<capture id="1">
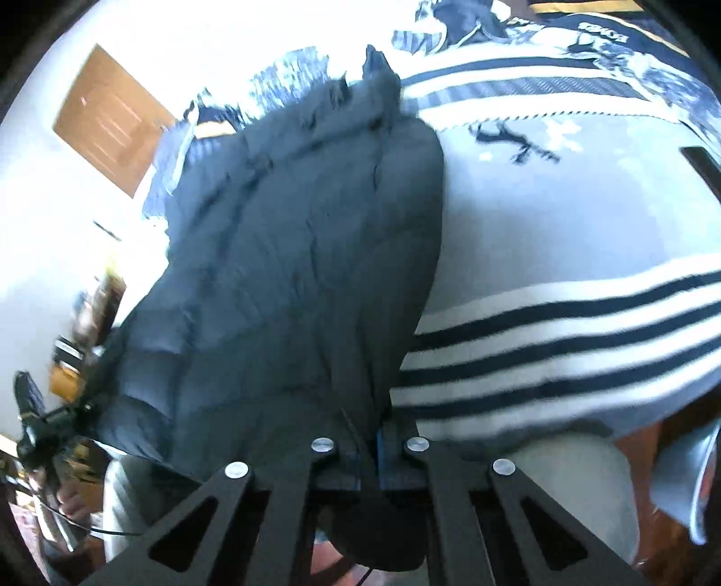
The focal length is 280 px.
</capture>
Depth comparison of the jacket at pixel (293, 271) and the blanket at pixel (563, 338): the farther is the jacket.
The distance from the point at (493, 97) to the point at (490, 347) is 0.35 m.
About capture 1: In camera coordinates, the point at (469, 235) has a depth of 0.19 m.
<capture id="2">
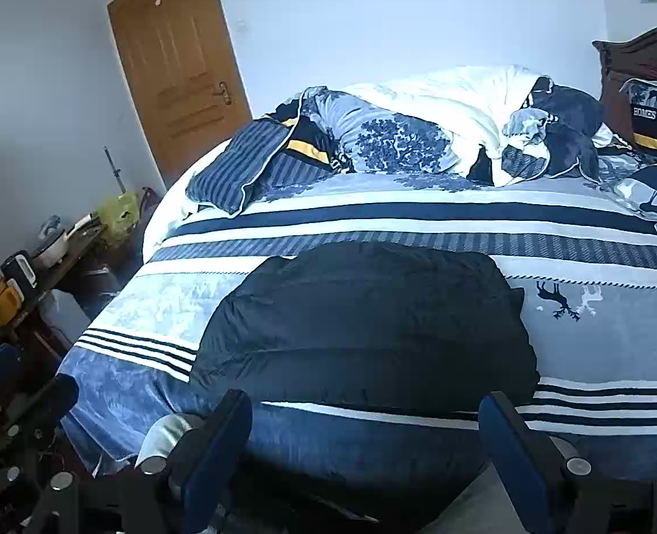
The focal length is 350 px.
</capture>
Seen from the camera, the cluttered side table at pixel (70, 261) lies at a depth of 1.46 m.
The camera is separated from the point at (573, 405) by 0.37 m.
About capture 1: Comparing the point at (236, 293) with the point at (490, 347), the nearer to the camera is the point at (490, 347).
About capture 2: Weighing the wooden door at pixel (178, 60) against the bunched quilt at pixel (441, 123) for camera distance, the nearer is the bunched quilt.
